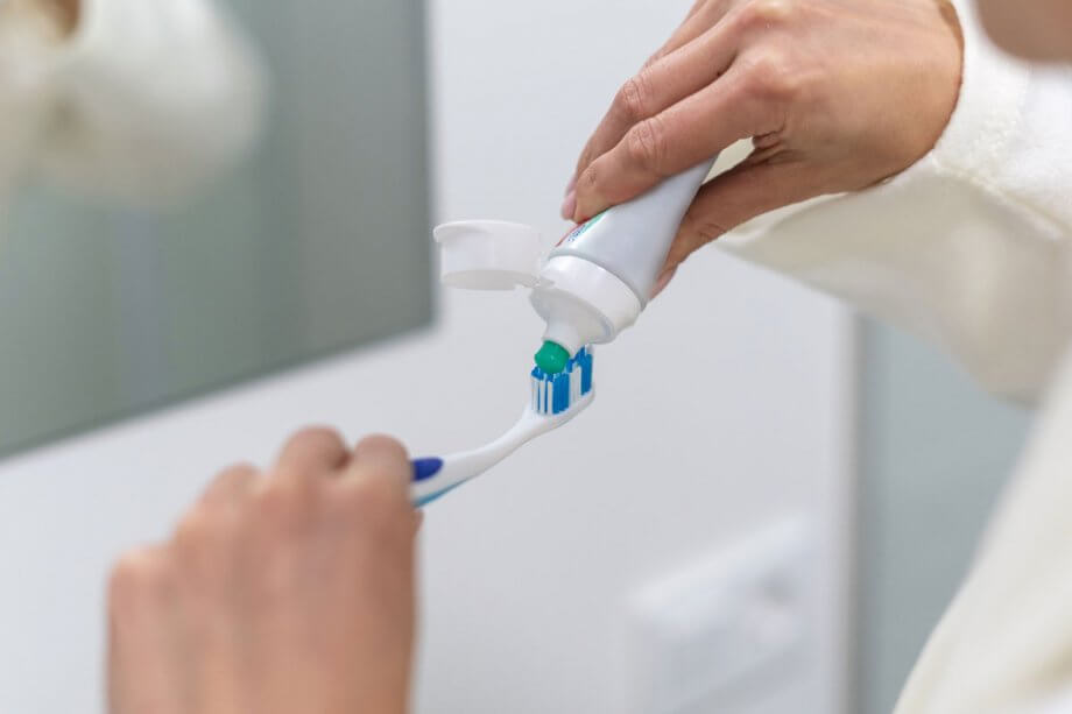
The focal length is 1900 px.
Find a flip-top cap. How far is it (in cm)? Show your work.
Position in the image: (488, 254)
Edges: (439, 252), (540, 257)
Apparent size = √((540 − 439)² + (257 − 252)²) = 101 px
Real size ≈ 3.3 cm
Distance = focal length × real size / apparent size = 1900 × 3.3 / 101 = 62.1 cm
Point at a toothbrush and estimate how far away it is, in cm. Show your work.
Position in the image: (527, 429)
Edges: (413, 501), (590, 373)
Apparent size = √((590 − 413)² + (501 − 373)²) = 218 px
Real size ≈ 7.2 cm
Distance = focal length × real size / apparent size = 1900 × 7.2 / 218 = 62.8 cm
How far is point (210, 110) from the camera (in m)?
0.78
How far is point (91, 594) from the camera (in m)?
0.79
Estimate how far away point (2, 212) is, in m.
0.73
